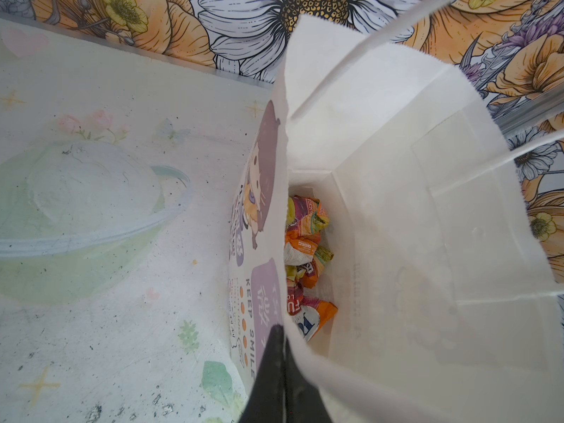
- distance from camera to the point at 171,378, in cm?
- ~28.2 cm
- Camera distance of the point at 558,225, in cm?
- ~50.6 cm
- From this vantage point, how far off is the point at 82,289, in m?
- ~0.279 m
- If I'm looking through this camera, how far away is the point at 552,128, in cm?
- ~52.0 cm
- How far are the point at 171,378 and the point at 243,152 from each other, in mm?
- ~302 mm
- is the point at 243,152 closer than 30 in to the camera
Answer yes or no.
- yes
